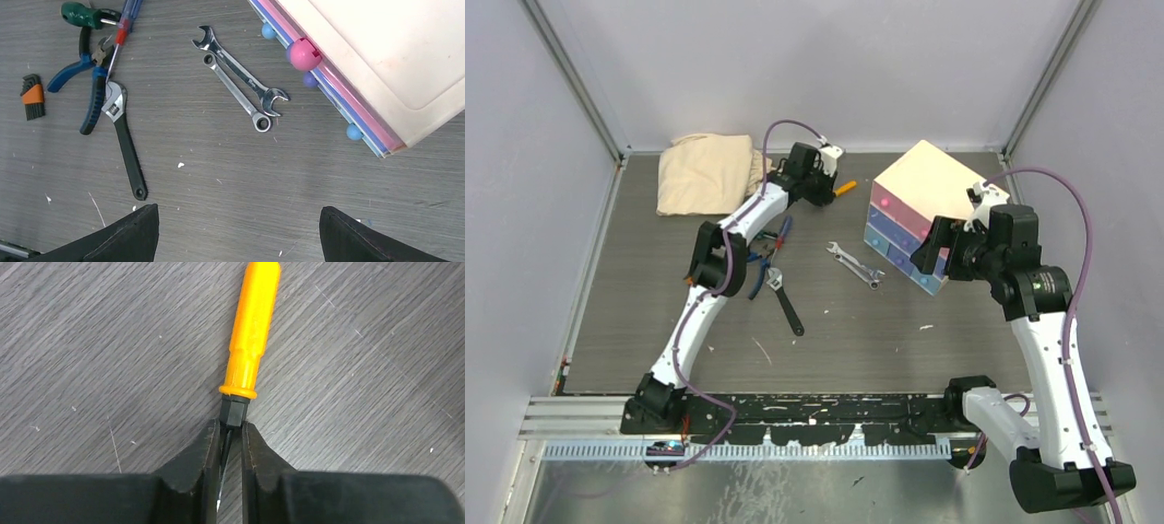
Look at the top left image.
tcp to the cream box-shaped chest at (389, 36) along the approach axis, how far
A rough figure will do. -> approximately 5 cm
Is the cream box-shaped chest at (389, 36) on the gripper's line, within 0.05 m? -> no
